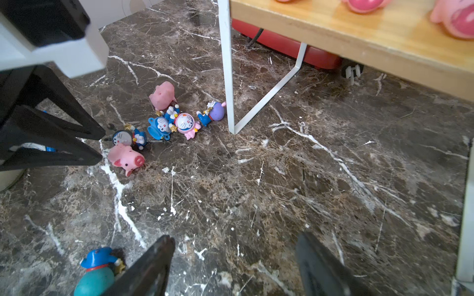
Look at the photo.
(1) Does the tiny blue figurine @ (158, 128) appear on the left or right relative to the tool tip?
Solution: Hmm, left.
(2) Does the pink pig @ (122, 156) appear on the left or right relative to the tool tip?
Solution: Hmm, left.
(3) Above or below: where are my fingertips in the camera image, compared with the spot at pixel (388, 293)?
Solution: In the camera image, the fingertips are above the spot at pixel (388, 293).
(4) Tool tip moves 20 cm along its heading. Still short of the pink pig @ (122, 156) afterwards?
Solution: Nope
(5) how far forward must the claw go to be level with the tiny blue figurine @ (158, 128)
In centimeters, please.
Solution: Looks like 16.3 cm.
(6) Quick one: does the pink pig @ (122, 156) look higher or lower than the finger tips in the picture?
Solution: In the picture, the pink pig @ (122, 156) appears higher than the finger tips.
